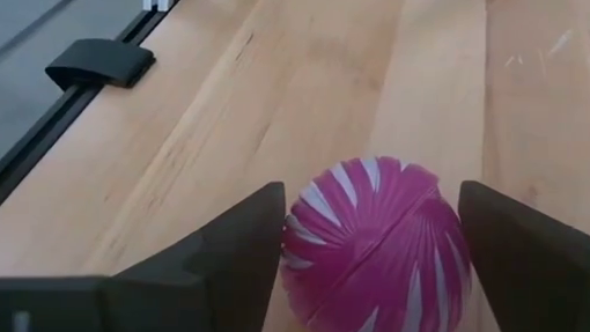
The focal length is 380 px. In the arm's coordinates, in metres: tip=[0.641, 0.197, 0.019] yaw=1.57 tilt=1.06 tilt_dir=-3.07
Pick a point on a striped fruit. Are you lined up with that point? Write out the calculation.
Striped fruit: pixel (374, 230)
Spot straight below the gripper: (378, 193)
Gap right in the image ≈ -0.001 m
Gap up in the image ≈ -0.016 m
Image right, in the arm's axes = (cos(yaw), sin(yaw)) = (cos(1.57), sin(1.57)) = (0.001, 1.000)
Image up, in the arm's axes = (-sin(yaw), cos(yaw)) = (-1.000, 0.001)
Move = gap right × image right + gap up × image up = -0.001 × (0.001, 1.000) + (-0.016) × (-1.000, 0.001) = (0.016, -0.001) m
New position = tip + move = (0.641, 0.197) + (0.016, -0.001) = (0.657, 0.196) m
Distance to move = √(0.016² + (-0.001)²) = 0.016 m
Lined up (within 0.02 m)? 0.016 < 0.02, so yes
